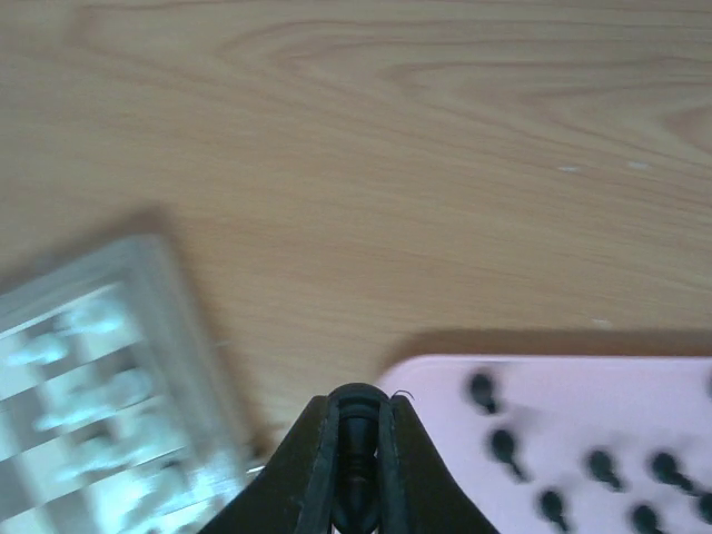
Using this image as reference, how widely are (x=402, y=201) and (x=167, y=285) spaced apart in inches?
5.28

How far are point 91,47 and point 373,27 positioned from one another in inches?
6.43

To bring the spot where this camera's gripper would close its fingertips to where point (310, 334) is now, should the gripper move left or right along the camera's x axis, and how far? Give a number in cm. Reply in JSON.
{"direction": "left", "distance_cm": 2.7}

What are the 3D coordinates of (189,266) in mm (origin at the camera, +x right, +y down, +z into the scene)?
(-96, 0, 250)

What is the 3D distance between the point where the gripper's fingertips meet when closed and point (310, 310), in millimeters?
152

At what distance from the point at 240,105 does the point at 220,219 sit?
0.214ft

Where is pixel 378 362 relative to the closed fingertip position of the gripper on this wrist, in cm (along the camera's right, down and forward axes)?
(1.1, 1.9, 14.8)

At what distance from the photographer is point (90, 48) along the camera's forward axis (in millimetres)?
250

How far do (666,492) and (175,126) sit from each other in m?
0.335

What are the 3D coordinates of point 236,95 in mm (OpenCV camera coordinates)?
(-67, -96, 243)

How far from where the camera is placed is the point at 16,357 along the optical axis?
0.236 m

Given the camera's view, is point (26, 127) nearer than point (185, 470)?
No

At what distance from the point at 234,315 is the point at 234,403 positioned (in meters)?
0.050

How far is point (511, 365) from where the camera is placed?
233mm

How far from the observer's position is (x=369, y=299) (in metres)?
0.242

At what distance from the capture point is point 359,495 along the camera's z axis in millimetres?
83

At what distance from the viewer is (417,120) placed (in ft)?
0.770

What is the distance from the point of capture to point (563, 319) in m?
0.233

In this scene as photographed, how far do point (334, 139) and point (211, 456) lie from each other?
7.17 inches

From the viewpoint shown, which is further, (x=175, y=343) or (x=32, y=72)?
(x=32, y=72)

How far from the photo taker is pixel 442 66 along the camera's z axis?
0.762 ft

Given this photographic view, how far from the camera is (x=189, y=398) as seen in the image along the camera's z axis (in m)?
0.228

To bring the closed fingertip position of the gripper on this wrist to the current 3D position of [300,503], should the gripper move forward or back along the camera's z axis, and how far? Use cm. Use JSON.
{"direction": "back", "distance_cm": 4.3}

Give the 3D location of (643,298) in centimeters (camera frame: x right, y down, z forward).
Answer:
(15.2, 1.7, 22.8)
